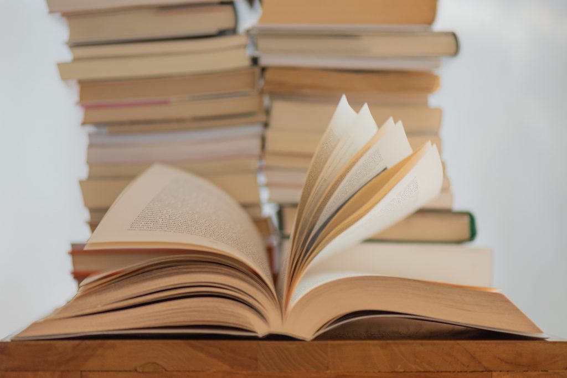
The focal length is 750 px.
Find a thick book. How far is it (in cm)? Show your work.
Location: (240, 261)
Edges: (18, 336), (498, 293)
Apparent span = sqrt((498 - 18)^2 + (336 - 293)^2) = 482 px
Actual span: about 23.0 cm
Depth = focal length * actual span / apparent span = 750 * 23.0 / 482 = 35.8 cm
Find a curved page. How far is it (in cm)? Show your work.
Location: (180, 218)
Edges: (112, 205), (260, 236)
Apparent span = sqrt((260 - 112)^2 + (236 - 205)^2) = 151 px
Actual span: about 7.7 cm
Depth = focal length * actual span / apparent span = 750 * 7.7 / 151 = 38.2 cm
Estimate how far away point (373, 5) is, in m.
0.47
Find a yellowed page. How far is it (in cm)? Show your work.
Location: (316, 166)
Edges: (281, 294), (346, 98)
Apparent span = sqrt((346 - 281)^2 + (294 - 98)^2) = 206 px
Actual span: about 10.6 cm
Depth = focal length * actual span / apparent span = 750 * 10.6 / 206 = 38.6 cm
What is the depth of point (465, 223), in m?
0.47
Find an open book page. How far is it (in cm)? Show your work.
Location: (406, 303)
Edges: (294, 303), (544, 334)
Apparent span = sqrt((544 - 294)^2 + (334 - 303)^2) = 252 px
Actual span: about 11.8 cm
Depth = focal length * actual span / apparent span = 750 * 11.8 / 252 = 35.1 cm
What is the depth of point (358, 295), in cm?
35.1
